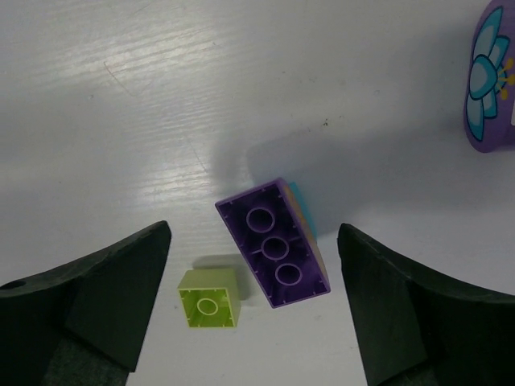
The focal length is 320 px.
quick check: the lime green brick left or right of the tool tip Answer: Should be left.
